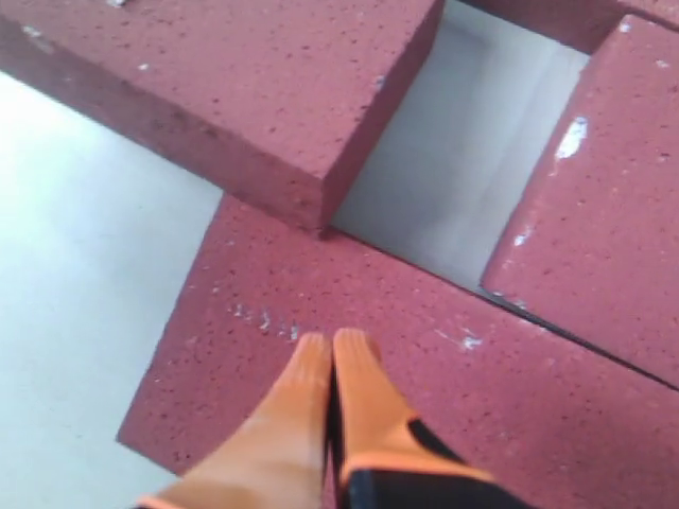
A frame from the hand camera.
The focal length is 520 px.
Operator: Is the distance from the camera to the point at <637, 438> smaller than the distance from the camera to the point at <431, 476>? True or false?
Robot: False
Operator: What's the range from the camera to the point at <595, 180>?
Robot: Approx. 0.198m
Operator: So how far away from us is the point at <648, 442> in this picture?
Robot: Approx. 0.191m
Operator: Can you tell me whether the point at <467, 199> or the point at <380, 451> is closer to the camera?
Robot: The point at <380, 451>
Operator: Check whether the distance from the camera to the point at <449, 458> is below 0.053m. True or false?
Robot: False
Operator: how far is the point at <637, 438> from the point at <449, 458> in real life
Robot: Approx. 0.160m
